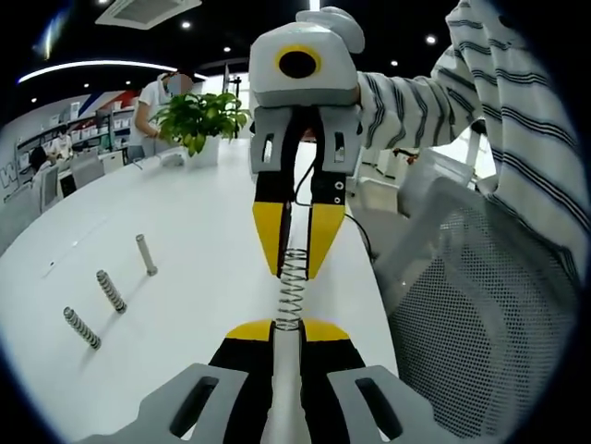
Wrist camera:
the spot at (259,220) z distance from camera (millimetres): 123
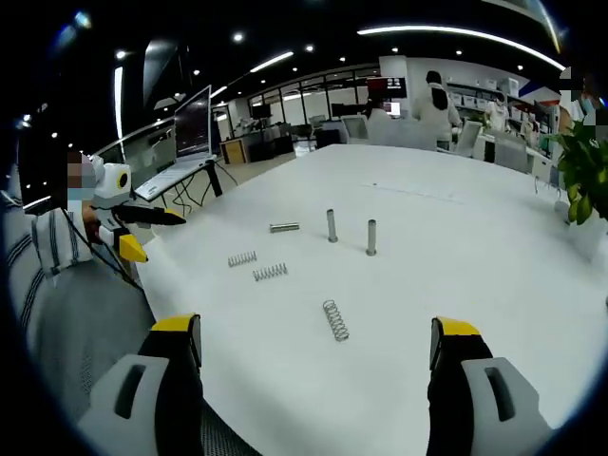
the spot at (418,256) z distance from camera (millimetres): 322
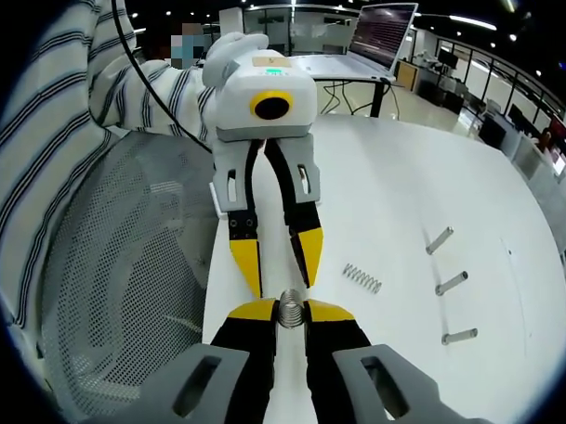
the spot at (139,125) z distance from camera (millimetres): 197
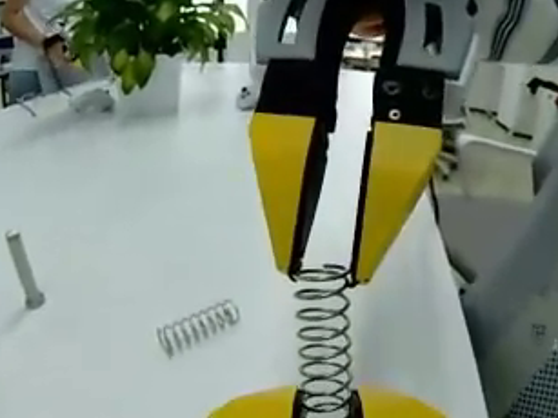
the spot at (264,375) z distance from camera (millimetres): 201
